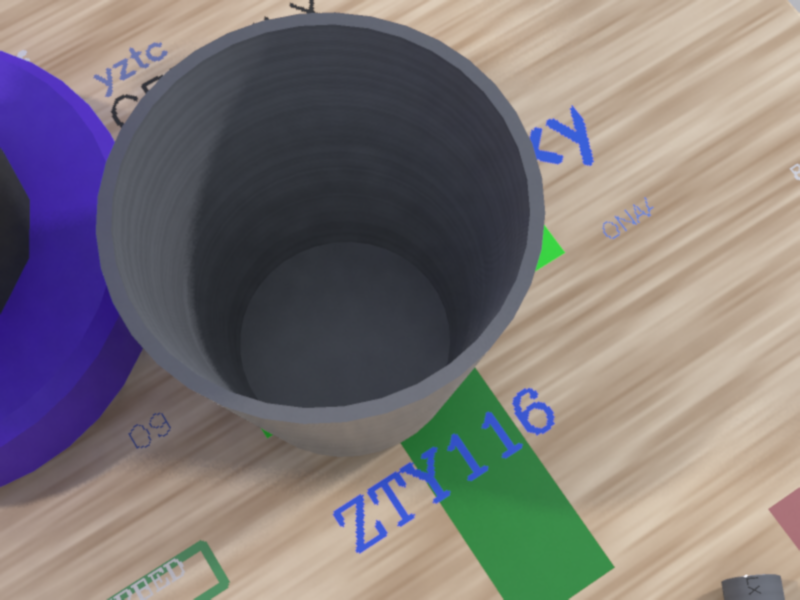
distance from camera to the cup seen at (322, 226):
315mm
point (273, 5) depth (from camera):
354mm
spatial distance point (78, 215) to the cup seen at (322, 226):
63mm
